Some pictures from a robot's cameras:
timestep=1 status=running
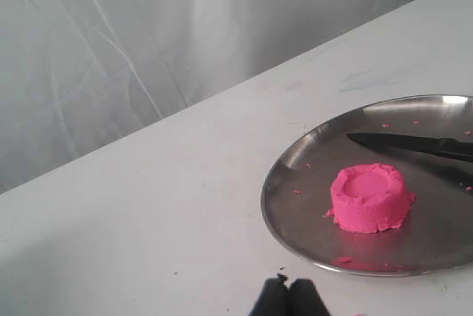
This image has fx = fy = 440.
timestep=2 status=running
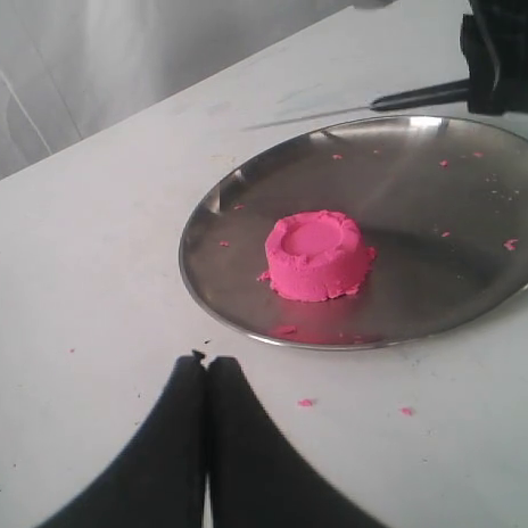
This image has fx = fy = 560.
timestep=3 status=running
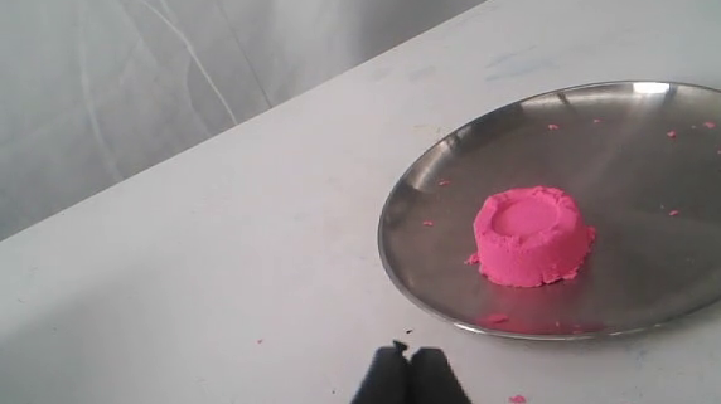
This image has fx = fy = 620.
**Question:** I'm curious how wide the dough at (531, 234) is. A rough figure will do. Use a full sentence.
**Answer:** The true width of the dough at (531, 234) is 7 cm.

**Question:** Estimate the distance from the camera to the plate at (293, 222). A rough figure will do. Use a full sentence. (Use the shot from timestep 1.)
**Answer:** The plate at (293, 222) lies at roughly 39 cm from the camera.

